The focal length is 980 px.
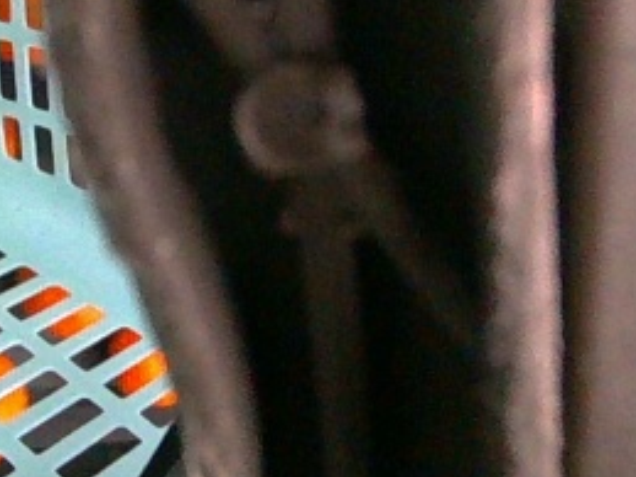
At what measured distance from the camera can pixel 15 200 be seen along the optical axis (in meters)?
0.320

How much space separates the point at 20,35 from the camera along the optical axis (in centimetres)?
29.4

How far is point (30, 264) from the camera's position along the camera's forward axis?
0.305 m

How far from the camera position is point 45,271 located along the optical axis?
30.3cm
